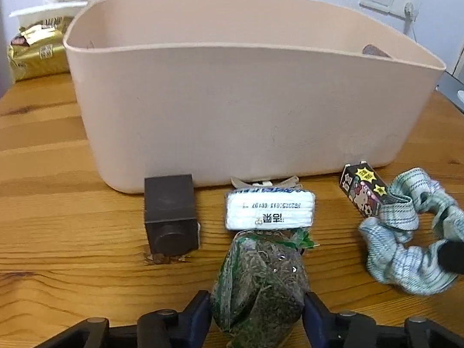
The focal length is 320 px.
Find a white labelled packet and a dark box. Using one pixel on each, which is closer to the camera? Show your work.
White labelled packet: pixel (271, 209), depth ≈ 15.8 cm
Dark box: pixel (171, 215), depth ≈ 18.1 cm
Compare the depths: 15.8 < 18.1
Closer: white labelled packet
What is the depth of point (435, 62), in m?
0.23
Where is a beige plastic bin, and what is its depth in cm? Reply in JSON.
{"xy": [249, 113], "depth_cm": 18.6}
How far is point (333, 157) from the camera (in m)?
0.25
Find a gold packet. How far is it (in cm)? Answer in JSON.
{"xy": [37, 53], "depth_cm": 32.3}
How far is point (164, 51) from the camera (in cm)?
13.9
